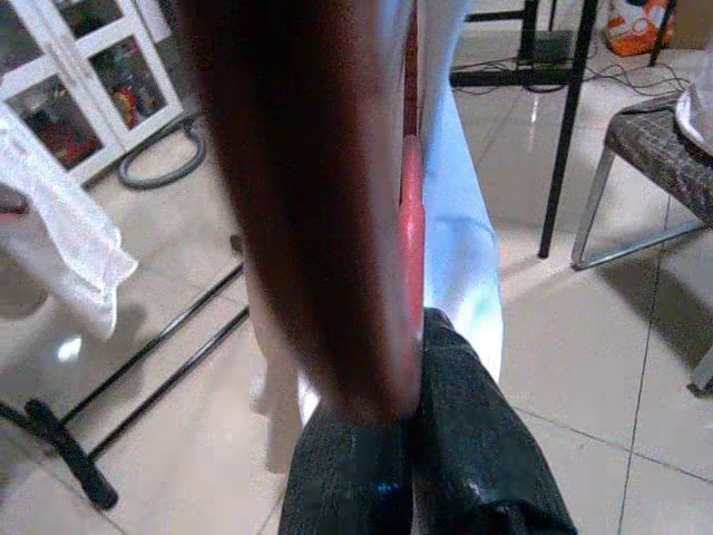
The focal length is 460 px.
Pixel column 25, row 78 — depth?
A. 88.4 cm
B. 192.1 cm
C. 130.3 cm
C
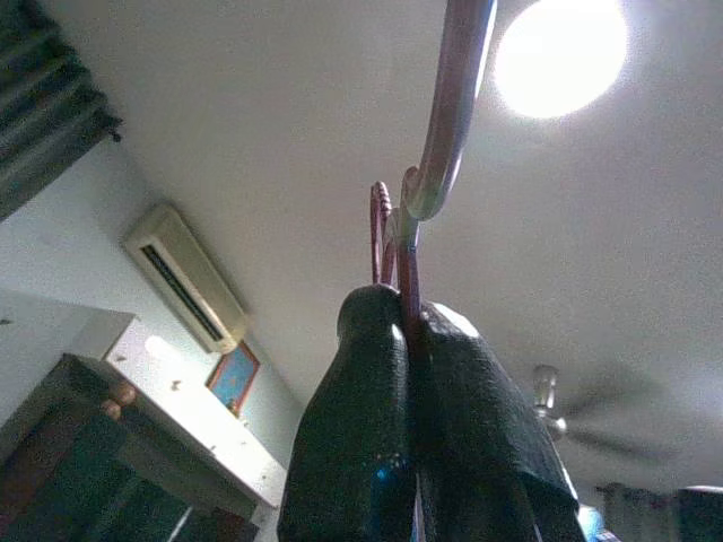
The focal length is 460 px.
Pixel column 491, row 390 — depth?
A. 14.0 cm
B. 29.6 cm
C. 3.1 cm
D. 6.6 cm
D
